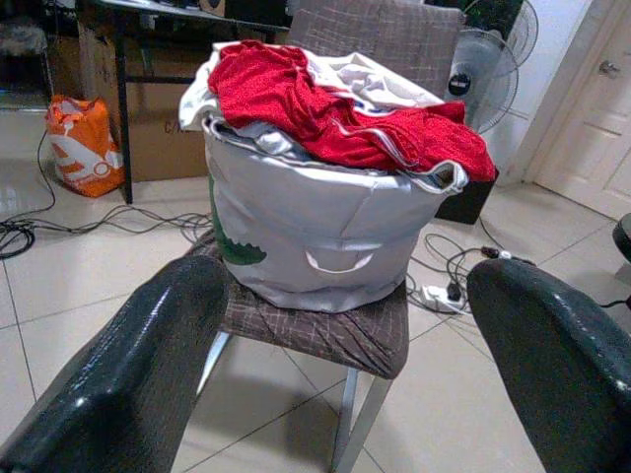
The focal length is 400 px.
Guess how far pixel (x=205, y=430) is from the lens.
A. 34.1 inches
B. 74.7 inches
A

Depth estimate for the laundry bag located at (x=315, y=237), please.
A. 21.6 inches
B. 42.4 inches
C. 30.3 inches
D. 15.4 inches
A

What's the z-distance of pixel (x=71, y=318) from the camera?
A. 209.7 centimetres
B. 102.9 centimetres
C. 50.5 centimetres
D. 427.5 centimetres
B

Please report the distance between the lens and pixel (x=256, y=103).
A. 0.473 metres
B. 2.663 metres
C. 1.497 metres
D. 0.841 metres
A

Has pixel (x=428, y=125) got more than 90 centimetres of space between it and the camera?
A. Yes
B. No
B

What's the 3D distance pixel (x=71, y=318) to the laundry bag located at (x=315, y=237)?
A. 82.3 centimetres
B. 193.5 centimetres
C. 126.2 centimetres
A

